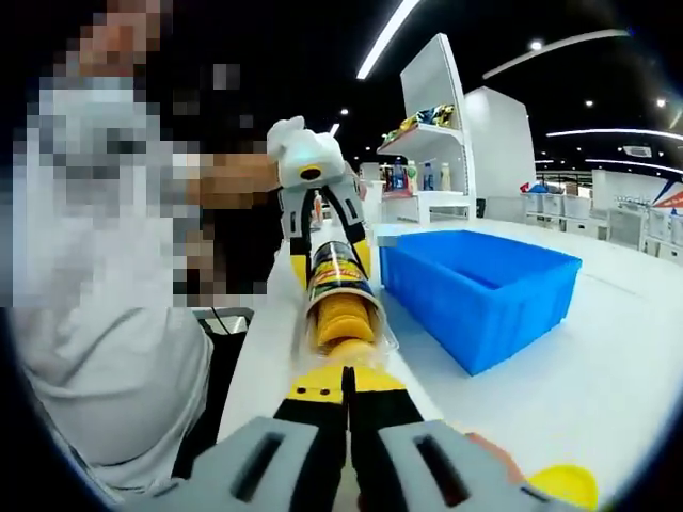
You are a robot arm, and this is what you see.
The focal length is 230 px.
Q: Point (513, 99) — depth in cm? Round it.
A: ~216 cm
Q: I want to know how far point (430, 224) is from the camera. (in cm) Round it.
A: ~104 cm
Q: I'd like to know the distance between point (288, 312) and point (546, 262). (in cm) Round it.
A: ~33 cm
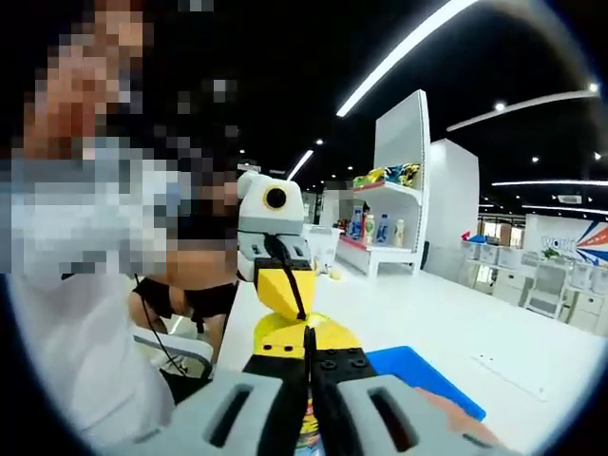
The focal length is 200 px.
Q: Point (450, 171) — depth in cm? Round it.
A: ~242 cm
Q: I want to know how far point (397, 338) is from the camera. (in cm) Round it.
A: ~45 cm
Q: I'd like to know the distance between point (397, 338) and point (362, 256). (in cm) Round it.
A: ~71 cm
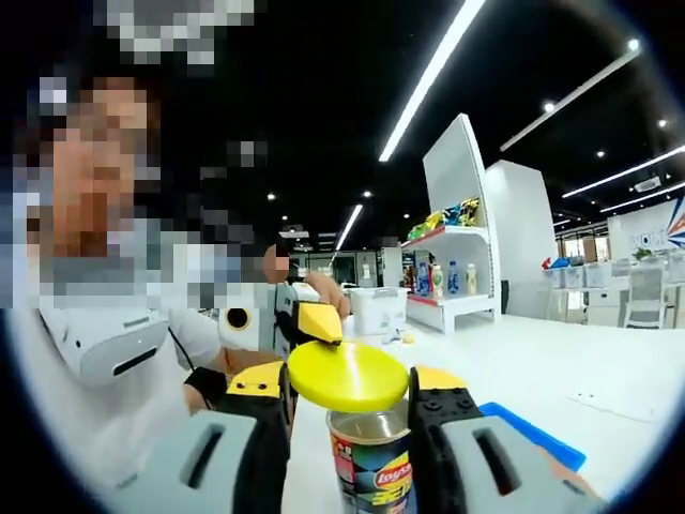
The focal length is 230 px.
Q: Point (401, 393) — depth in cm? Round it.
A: ~9 cm
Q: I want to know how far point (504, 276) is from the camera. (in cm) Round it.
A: ~241 cm
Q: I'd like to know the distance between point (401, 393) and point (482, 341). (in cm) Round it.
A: ~93 cm
